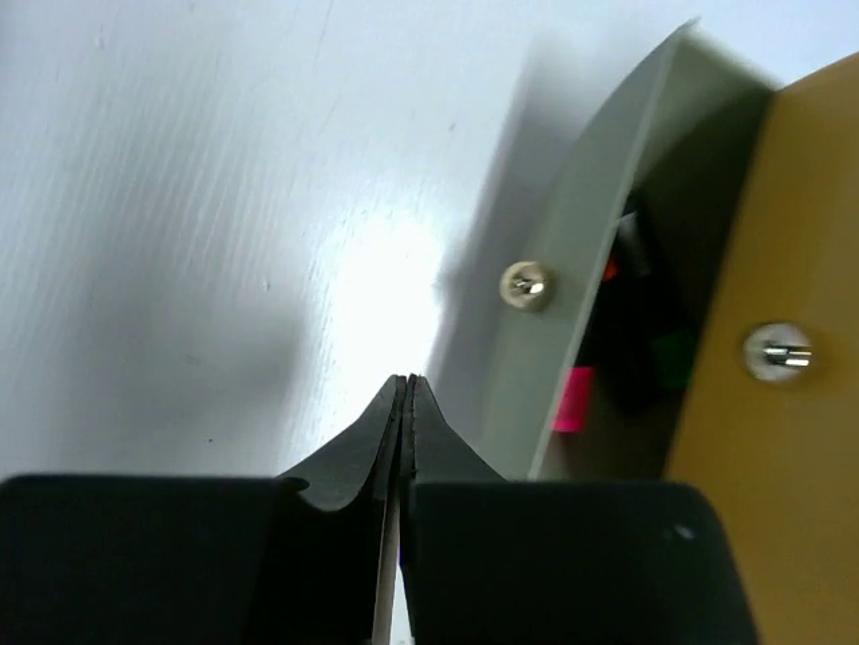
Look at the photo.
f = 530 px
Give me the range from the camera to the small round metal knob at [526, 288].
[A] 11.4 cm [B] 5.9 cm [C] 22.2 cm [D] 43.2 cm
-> C
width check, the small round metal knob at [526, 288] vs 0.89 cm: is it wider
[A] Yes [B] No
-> A
